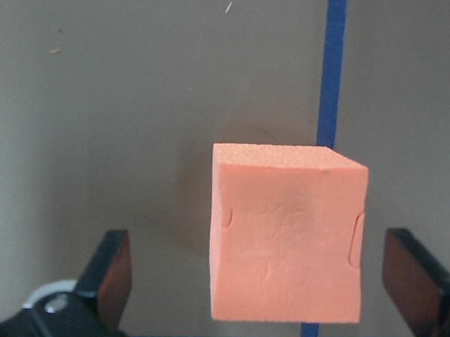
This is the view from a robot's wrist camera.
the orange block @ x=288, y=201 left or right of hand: Right
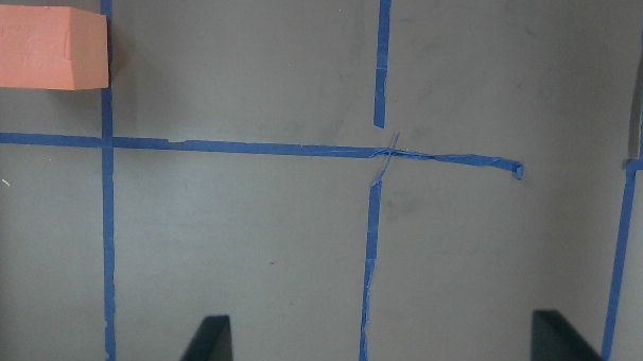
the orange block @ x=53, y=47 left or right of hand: Left
